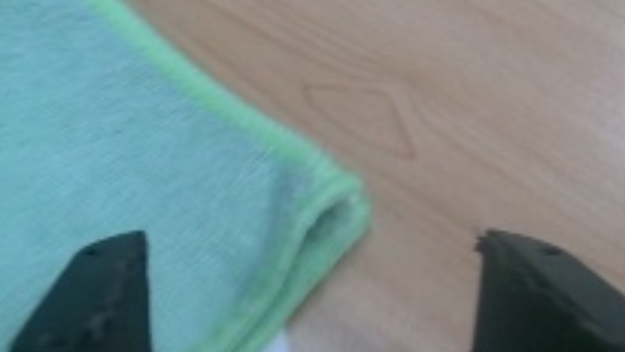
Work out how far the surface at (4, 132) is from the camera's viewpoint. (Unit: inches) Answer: 5.8 in
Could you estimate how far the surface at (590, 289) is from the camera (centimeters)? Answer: 8.0 cm
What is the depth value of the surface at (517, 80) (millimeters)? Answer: 172 mm
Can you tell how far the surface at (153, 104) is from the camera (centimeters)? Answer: 15.6 cm
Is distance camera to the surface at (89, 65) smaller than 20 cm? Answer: Yes
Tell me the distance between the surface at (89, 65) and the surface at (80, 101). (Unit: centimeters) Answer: 1.1 cm
